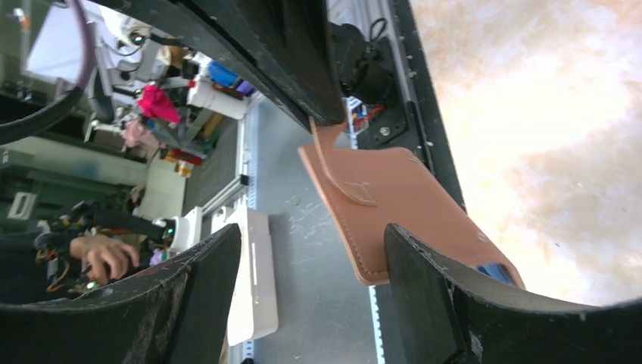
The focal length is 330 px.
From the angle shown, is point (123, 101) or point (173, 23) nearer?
point (173, 23)

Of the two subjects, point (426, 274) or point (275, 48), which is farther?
point (275, 48)

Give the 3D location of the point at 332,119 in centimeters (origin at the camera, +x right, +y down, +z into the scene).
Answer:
(0.5, -2.8, 14.1)

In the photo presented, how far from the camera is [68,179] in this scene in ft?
14.282

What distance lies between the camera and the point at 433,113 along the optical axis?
0.470 m

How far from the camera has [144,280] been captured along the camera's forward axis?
8.3 centimetres

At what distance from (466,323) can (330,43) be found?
0.126m

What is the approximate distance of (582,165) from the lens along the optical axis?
30.8 centimetres

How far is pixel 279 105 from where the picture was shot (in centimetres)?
14.5

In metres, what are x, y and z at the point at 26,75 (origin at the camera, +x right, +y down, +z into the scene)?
(-3.095, -1.142, 3.401)

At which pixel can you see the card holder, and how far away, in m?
(394, 197), 0.179 m

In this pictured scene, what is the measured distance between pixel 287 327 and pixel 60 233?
2.090 ft

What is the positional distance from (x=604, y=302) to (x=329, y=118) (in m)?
0.300

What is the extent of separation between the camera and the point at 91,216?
0.918 m

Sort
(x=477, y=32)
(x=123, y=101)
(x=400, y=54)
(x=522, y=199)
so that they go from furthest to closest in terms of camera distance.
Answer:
(x=123, y=101)
(x=400, y=54)
(x=477, y=32)
(x=522, y=199)

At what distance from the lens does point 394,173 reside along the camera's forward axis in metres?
0.196

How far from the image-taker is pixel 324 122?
5.56 inches

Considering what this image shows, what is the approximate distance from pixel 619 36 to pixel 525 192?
169 millimetres
